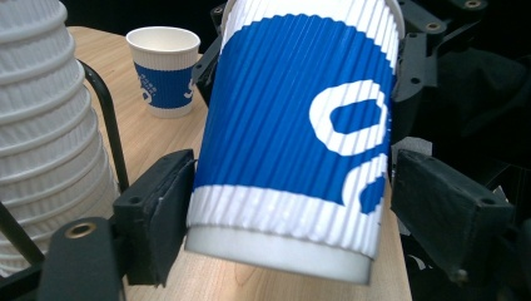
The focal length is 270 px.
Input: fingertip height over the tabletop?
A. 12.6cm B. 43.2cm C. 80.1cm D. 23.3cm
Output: A
